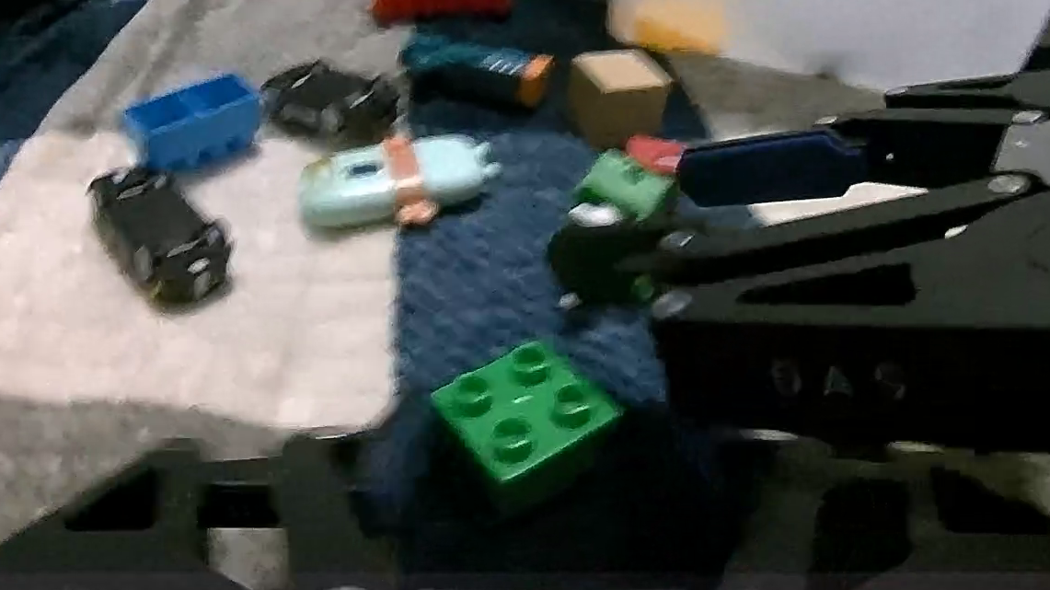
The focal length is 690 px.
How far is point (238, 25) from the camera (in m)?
0.309
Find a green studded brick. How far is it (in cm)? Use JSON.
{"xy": [525, 422], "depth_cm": 14.0}
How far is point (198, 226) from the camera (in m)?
0.189
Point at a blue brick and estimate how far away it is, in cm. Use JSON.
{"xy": [191, 118], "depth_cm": 21.3}
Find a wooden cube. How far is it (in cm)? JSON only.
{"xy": [617, 97], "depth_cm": 25.6}
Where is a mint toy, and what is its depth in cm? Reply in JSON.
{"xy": [393, 184], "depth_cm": 21.3}
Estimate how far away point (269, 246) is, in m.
0.205
